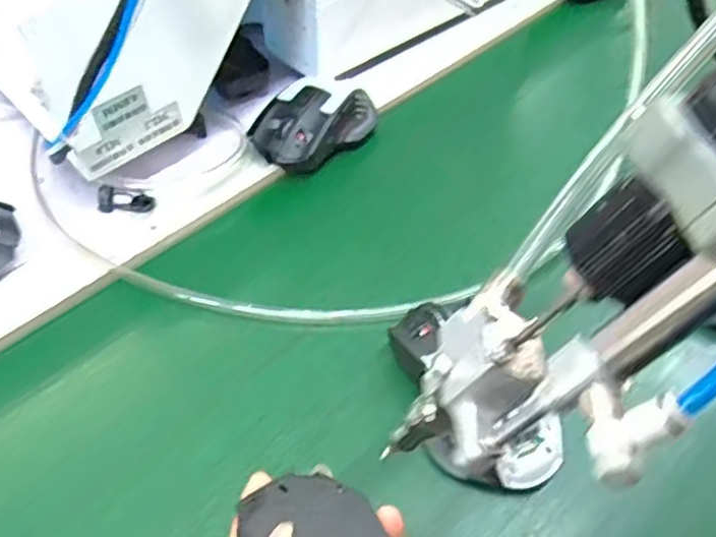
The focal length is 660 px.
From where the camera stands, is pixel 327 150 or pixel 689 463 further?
pixel 327 150

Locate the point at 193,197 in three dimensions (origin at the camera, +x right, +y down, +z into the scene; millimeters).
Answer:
(-122, -53, 488)

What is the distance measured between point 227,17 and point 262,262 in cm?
25.0

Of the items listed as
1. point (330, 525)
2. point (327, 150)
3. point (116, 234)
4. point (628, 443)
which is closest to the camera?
point (628, 443)

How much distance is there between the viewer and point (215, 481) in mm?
366

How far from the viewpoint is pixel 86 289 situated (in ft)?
1.393

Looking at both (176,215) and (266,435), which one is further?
(176,215)

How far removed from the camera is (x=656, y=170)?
0.472ft

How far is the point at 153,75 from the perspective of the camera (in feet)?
1.484

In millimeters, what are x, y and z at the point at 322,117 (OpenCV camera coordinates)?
(-27, -115, 503)

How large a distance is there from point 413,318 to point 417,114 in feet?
1.077

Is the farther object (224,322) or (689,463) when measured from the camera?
(224,322)

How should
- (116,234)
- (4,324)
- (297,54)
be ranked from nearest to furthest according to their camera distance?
(4,324)
(116,234)
(297,54)

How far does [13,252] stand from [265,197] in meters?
0.257

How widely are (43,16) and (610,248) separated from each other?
0.565m

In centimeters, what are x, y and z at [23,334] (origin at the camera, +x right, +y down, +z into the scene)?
(-21.4, 4.2, 41.3)

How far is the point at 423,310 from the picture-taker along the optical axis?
39.7 cm

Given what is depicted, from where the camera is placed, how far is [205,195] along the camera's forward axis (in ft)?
1.610

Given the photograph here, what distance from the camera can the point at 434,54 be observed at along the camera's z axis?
756 mm

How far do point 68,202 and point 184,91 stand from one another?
0.120 meters

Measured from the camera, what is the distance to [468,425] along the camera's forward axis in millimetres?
198

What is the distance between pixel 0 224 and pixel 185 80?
16.3 centimetres

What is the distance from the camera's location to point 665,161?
0.142 meters
